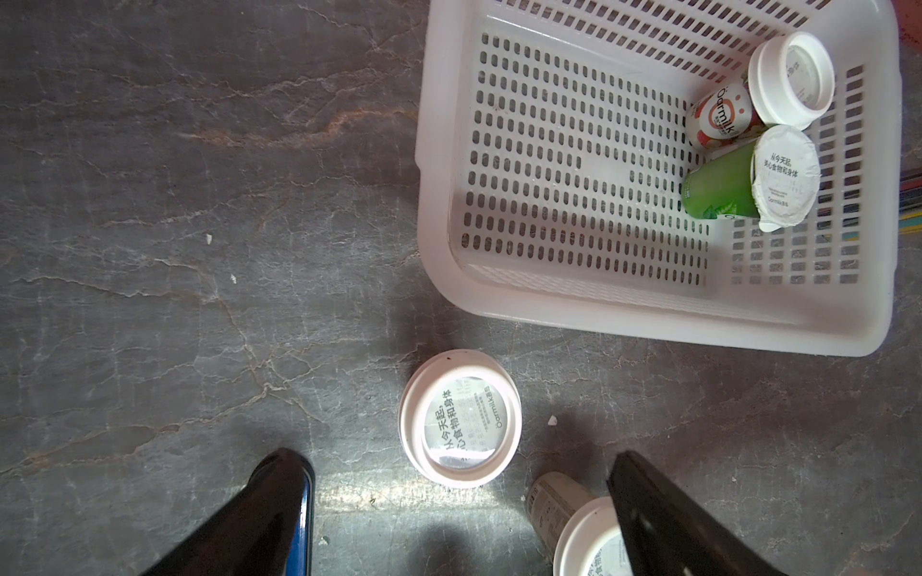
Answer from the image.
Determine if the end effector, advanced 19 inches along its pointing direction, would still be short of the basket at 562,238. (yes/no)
No

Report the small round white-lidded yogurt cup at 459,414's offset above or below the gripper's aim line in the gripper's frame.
Down by 2.4 inches

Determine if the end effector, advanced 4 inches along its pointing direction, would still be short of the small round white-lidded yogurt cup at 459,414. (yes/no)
No

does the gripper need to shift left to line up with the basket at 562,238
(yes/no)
No

